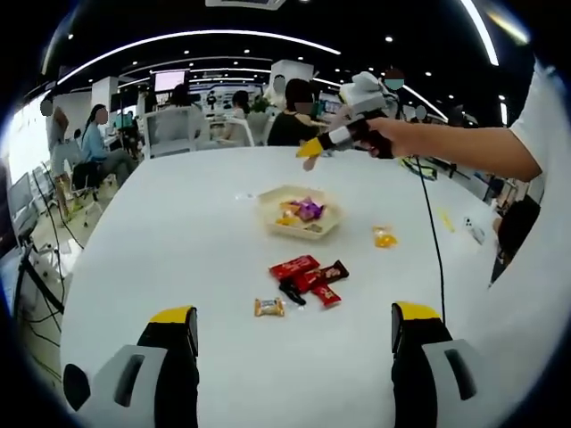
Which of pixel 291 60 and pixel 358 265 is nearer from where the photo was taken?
pixel 358 265

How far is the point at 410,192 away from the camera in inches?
29.12

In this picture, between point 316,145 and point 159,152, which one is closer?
point 316,145

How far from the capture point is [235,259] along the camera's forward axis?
327 millimetres

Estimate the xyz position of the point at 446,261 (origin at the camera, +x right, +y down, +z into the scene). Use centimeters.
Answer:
(41.3, 11.4, 36.6)

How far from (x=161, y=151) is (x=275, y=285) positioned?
1772 millimetres

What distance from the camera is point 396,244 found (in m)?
0.41

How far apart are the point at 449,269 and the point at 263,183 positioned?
1.989ft

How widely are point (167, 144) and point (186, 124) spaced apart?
0.25 m

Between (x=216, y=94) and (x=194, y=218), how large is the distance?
256.41 inches

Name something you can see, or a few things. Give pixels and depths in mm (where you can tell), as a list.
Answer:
- purple-wrapped sweet [310,209]: 462 mm
- black cable [435,241]
- white table [178,232]: 362 mm
- shallow beige tray [328,225]: 435 mm

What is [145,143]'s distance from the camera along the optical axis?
128.2cm

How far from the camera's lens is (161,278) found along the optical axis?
0.851 ft

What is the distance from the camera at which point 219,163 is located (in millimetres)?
737

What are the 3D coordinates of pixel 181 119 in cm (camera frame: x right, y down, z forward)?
(-99.1, -90.6, 133.4)

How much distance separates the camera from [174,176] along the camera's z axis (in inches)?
23.77

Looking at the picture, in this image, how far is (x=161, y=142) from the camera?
1352 mm

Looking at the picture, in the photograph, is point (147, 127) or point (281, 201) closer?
point (281, 201)
